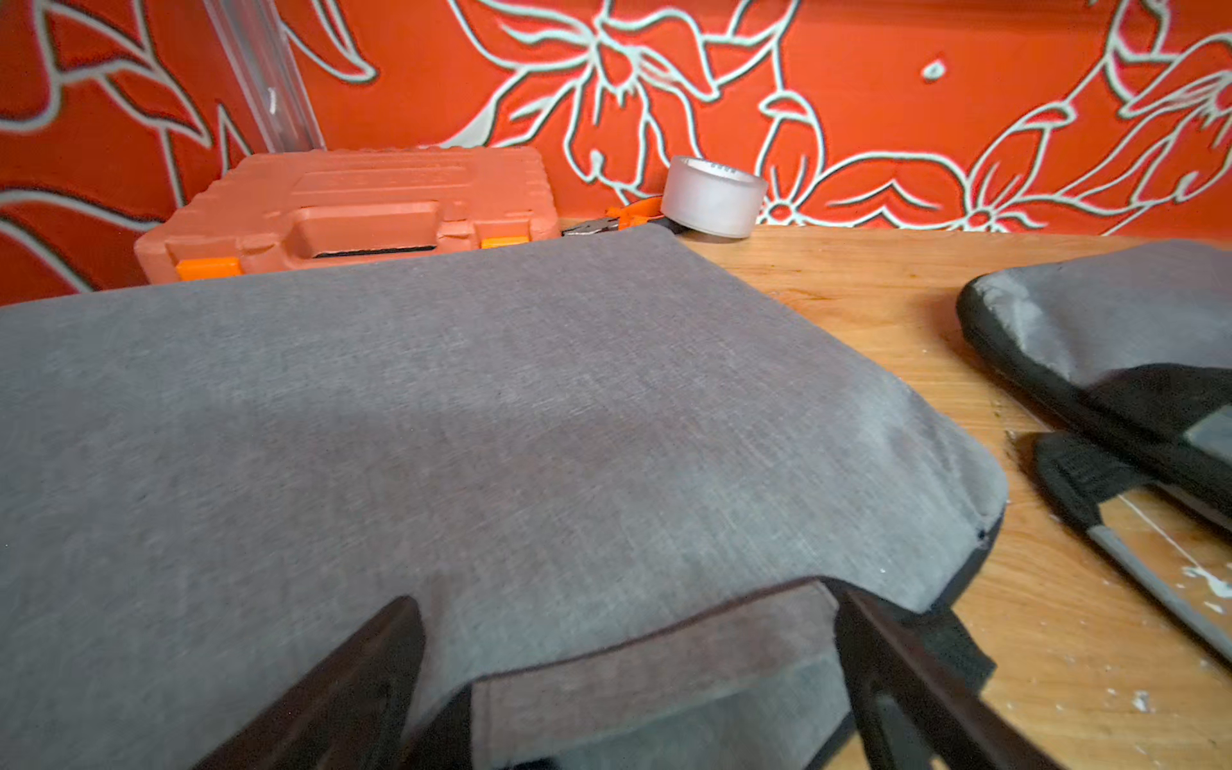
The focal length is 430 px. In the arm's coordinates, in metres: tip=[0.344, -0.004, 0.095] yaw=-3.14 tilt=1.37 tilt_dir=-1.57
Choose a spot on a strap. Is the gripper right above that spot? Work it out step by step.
Strap: at (666, 666)
Where the gripper would land: (620, 660)
Error right in the picture ~ 0.011 m
Error up in the picture ~ -0.001 m
Picture right, in the arm's axes = (cos(yaw), sin(yaw)) = (cos(-3.14), sin(-3.14)) = (-1.000, -0.002)
Picture up, in the arm's axes = (-sin(yaw), cos(yaw)) = (0.002, -1.000)
Move = error right * picture right + error up * picture up = 0.011 * (-1.000, -0.002) + (-0.001) * (0.002, -1.000) = (-0.011, 0.001) m
New position = tip + move = (0.344, -0.004) + (-0.011, 0.001) = (0.333, -0.003) m
Length of the move = sqrt((-0.011)**2 + 0.001**2) = 0.011 m
Lined up (within 0.02 m)? 0.011 < 0.02, so yes
